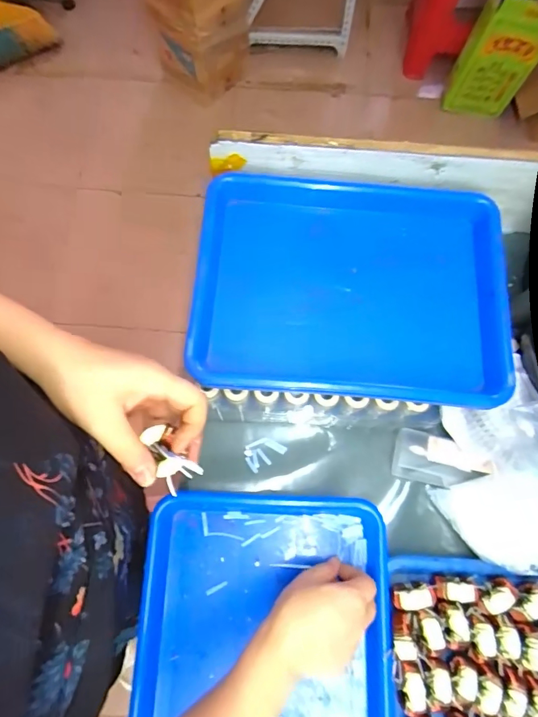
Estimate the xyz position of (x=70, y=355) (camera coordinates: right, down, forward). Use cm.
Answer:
(-14.1, -0.2, 30.3)

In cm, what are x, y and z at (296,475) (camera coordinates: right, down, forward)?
(3.2, 13.8, 50.4)

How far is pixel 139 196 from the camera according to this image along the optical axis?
4.656 ft

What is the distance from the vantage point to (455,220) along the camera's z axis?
0.48m

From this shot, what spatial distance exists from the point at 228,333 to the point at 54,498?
0.866 ft

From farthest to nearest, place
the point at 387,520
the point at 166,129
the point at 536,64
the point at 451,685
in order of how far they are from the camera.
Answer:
the point at 166,129 > the point at 536,64 > the point at 387,520 > the point at 451,685

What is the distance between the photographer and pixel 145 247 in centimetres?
148.1

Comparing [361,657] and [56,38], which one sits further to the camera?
[56,38]

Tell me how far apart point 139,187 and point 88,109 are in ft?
1.24

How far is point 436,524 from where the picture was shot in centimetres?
47.5

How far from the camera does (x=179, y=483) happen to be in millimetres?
478

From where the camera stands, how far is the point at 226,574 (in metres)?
0.46

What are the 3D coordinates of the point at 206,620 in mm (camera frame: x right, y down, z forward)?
(-66, 276, 450)

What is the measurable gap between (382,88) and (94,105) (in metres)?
1.02

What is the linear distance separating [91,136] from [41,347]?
1.53m

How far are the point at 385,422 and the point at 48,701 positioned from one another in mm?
377

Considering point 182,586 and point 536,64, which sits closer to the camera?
point 182,586

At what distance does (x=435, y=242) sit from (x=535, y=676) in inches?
17.68

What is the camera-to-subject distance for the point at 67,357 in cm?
30.2

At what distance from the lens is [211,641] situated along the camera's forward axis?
1.464ft

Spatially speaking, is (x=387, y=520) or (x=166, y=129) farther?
(x=166, y=129)

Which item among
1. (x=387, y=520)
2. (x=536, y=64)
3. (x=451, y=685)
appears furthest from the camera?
(x=536, y=64)

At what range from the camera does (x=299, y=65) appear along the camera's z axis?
1511 millimetres
